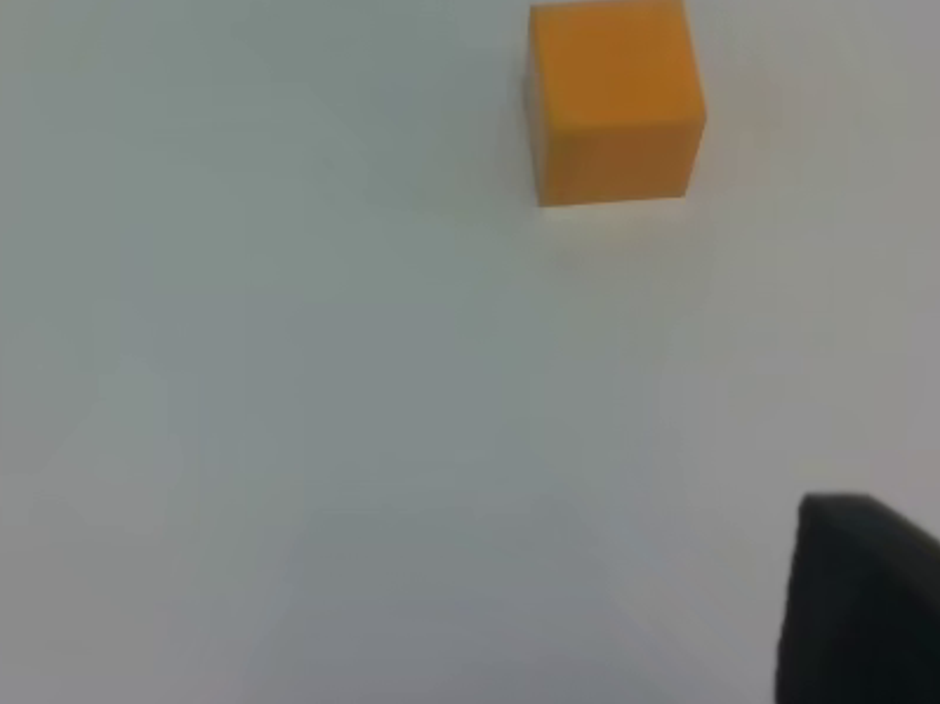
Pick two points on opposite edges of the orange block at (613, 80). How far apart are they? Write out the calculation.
Real size ≈ 5.3 cm
Endpoints: (606, 2), (624, 199)
Size in the image = √((624 - 606)² + (199 - 2)²) = 198 px
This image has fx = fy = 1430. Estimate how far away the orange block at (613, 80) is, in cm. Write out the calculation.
Distance = focal length × real size / size in the image = 1430 × 5.3 / 198 = 38.3 cm
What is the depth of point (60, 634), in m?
0.35
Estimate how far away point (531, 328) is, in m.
0.38
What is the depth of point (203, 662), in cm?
34.2
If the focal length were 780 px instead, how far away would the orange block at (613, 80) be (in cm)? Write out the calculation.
Distance = focal length × real size / size in the image = 780 × 5.3 / 198 = 20.9 cm
